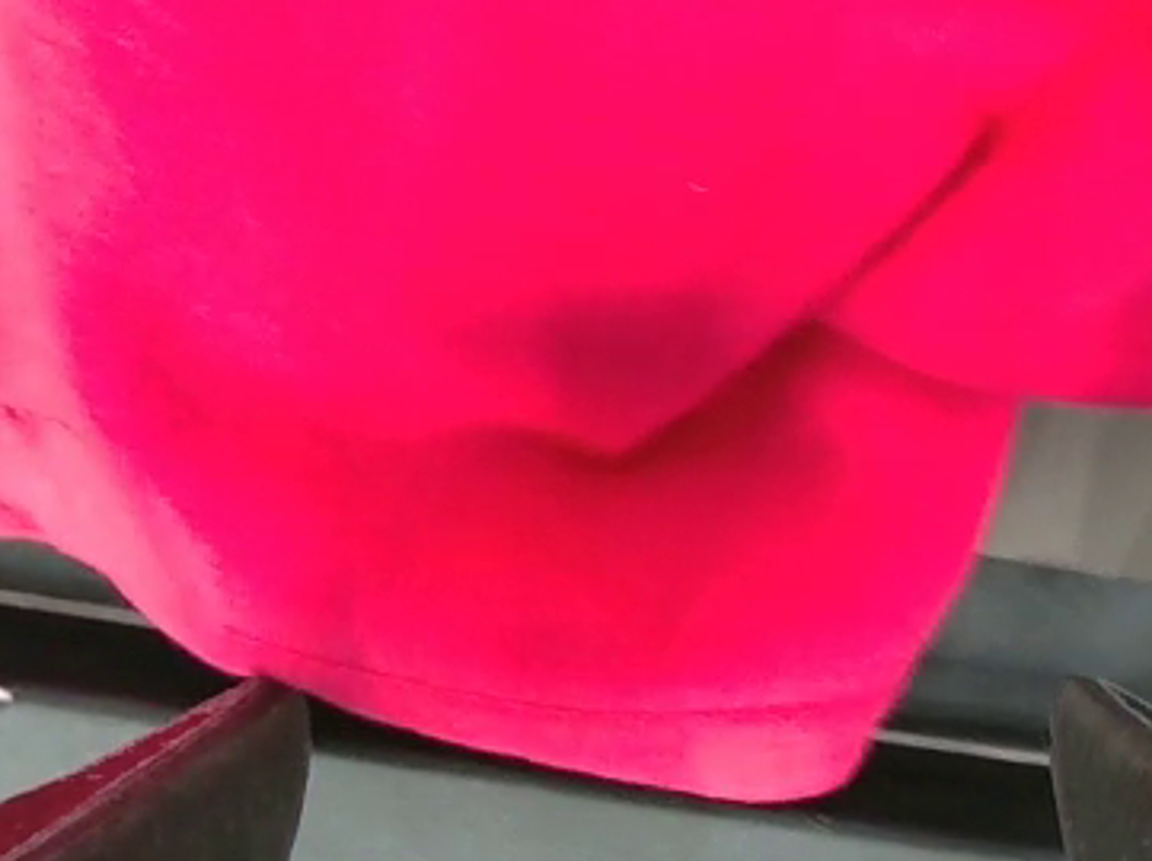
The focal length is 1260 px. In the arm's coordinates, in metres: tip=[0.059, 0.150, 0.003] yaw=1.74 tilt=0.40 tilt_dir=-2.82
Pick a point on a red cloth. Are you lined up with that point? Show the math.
Red cloth: pixel (493, 221)
Spot straight below the gripper: (677, 703)
Gap right in the picture ≈ -0.015 m
Gap up in the picture ≈ 0.059 m
Picture right, in the arm's axes = (cos(yaw), sin(yaw)) = (cos(1.74), sin(1.74)) = (-0.168, 0.986)
Picture up, in the arm's axes = (-sin(yaw), cos(yaw)) = (-0.986, -0.168)
Move = gap right × picture right + gap up × picture up = -0.015 × (-0.168, 0.986) + 0.059 × (-0.986, -0.168) = (-0.056, -0.025) m
Goal = tip + move = (0.059, 0.150) + (-0.056, -0.025) = (0.003, 0.125) m
Length of the move = √((-0.056)² + (-0.025)²) = 0.061 m
Lined up (within 0.02 m)? 0.061 ≥ 0.02, so no
